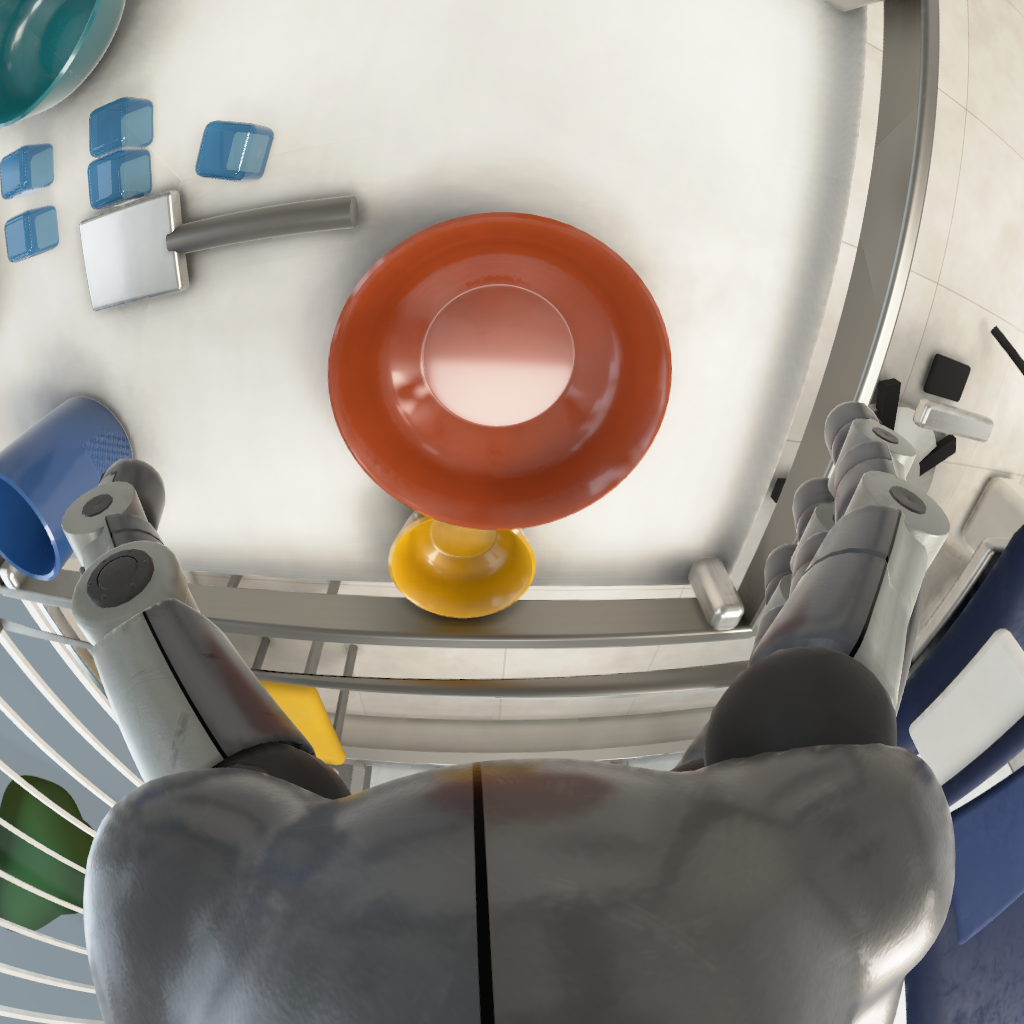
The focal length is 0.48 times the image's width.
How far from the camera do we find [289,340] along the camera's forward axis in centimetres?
22.9

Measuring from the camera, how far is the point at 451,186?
0.19 meters

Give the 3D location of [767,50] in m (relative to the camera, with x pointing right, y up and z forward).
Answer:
(0.127, 0.230, 0.141)

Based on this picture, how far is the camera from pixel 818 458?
241 mm

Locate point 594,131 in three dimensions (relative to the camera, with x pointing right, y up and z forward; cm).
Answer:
(3.8, 17.5, 17.6)

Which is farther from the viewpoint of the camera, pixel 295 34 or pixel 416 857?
pixel 295 34

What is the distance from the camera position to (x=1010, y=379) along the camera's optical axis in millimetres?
1128

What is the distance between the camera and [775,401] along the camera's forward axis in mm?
263

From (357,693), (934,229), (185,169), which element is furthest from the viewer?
(357,693)

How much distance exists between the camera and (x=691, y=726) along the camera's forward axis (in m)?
2.06

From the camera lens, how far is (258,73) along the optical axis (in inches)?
5.60

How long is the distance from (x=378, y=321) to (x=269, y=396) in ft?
0.29

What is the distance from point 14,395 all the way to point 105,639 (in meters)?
0.34

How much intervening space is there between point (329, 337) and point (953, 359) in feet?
5.88

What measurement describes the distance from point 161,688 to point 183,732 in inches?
0.41

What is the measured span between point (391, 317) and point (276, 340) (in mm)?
71

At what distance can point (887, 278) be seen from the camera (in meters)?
0.17

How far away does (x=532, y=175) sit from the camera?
18.9 cm

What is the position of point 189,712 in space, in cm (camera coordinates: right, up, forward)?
(-5.1, -3.2, 6.1)

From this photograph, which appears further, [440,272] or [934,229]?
[934,229]

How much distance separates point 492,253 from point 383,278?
5.2 cm

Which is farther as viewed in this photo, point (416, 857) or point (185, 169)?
point (185, 169)

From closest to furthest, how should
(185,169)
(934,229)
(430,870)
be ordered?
(430,870)
(185,169)
(934,229)
